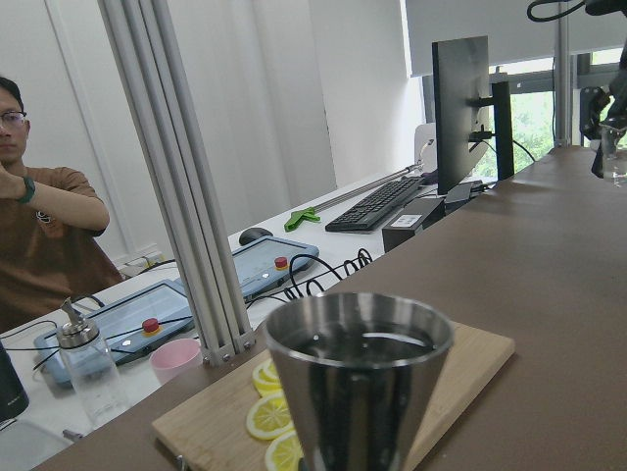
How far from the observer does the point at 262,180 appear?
280.7 cm

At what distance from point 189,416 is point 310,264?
24.48 inches

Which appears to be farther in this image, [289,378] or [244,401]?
[244,401]

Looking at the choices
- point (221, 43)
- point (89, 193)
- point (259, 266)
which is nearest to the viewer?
point (259, 266)

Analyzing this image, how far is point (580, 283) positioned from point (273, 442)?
47.2 centimetres

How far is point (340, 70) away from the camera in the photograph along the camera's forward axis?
8.047 feet

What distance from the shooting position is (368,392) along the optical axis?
10.5 centimetres

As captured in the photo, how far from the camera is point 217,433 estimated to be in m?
0.446

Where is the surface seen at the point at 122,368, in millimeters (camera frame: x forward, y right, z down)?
(790, -332, 226)

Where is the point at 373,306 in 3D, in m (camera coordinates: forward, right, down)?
(0.138, 0.018, 0.021)

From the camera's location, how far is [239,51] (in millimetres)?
2571

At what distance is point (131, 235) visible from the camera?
8.119ft

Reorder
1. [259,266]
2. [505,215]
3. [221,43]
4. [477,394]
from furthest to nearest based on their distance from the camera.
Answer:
1. [221,43]
2. [259,266]
3. [505,215]
4. [477,394]

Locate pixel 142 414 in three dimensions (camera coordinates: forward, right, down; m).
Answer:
(0.514, -0.194, 0.199)

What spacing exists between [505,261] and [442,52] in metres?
0.461

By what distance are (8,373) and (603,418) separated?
31.62 inches

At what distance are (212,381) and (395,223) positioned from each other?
25.83 inches

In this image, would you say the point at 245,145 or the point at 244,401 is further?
the point at 245,145

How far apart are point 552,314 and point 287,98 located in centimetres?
219.7

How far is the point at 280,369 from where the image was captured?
118 mm

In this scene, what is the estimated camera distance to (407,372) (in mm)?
105

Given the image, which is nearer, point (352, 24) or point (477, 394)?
point (477, 394)

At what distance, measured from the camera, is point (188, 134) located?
510 mm
